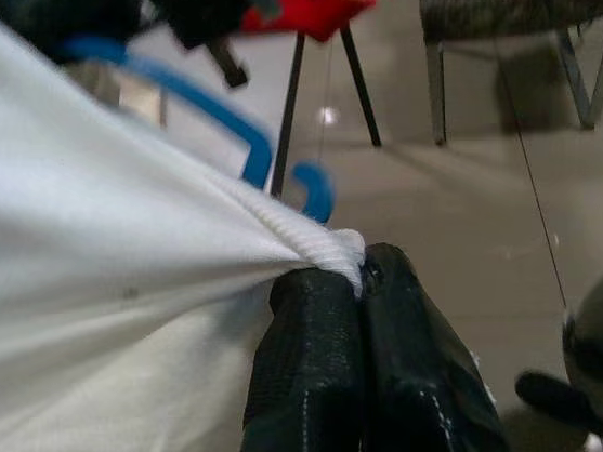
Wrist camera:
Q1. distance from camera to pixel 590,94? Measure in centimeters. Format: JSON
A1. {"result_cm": 110.5}

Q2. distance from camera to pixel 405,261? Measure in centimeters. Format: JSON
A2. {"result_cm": 8.2}

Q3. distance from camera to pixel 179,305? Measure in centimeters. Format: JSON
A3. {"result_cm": 9.3}

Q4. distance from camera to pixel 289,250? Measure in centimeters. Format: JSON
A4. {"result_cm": 8.2}

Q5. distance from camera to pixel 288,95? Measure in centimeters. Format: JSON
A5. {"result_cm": 39.1}

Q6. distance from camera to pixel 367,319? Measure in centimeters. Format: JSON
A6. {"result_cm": 7.0}

